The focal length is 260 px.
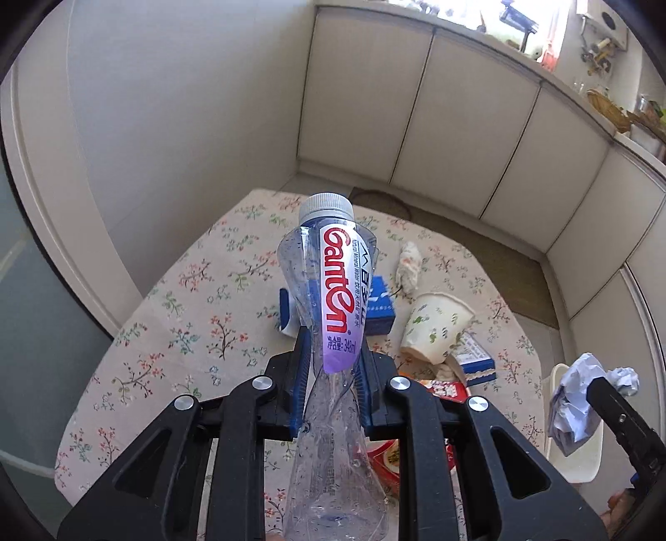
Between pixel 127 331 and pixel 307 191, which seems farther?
pixel 307 191

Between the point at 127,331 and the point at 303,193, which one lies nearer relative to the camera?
the point at 127,331

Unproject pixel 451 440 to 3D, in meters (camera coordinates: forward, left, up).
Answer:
(0.064, -0.039, -0.055)

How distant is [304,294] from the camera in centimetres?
10.2

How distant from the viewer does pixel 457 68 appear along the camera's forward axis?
55.7 centimetres

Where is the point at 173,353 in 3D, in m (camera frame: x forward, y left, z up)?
(0.247, 0.186, -0.094)

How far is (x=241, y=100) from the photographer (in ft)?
1.66

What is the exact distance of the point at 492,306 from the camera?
38.2 centimetres

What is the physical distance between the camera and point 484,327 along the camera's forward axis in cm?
34.7

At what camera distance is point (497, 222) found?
0.90 metres

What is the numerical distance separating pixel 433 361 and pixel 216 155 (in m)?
0.60

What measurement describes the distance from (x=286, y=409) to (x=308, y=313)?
0.131 ft

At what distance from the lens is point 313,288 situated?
10.0 cm

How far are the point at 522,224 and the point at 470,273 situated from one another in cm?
73.0

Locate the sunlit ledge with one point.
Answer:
(476, 36)

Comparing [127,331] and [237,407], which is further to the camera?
[127,331]

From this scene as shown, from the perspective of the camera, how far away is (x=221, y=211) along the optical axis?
63.7 centimetres

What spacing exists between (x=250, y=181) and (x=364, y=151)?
1.456 ft
